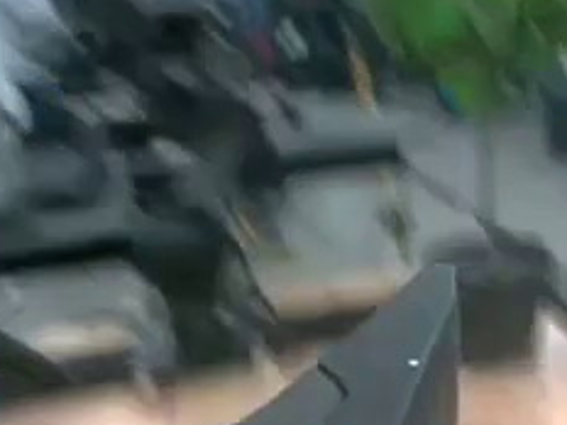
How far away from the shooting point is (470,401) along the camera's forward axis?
653mm

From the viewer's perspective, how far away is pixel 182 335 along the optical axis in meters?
0.80

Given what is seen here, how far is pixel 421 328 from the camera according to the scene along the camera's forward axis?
82 millimetres

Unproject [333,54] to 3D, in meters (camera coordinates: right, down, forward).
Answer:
(0.104, -0.317, 1.602)

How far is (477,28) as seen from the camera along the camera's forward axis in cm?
58.5

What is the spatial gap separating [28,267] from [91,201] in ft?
0.49

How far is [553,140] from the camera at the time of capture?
5019mm

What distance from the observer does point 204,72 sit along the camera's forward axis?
619mm

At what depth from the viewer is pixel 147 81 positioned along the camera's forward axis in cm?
61.7

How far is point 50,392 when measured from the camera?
79.2cm

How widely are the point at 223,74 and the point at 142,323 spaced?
14.03 inches

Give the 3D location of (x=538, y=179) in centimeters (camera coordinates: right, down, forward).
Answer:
(159.1, -20.1, 477.3)

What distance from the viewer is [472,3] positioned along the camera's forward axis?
0.58 m

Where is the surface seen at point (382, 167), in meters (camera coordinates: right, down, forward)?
(0.152, -0.068, 1.201)

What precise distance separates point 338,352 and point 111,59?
1.900ft
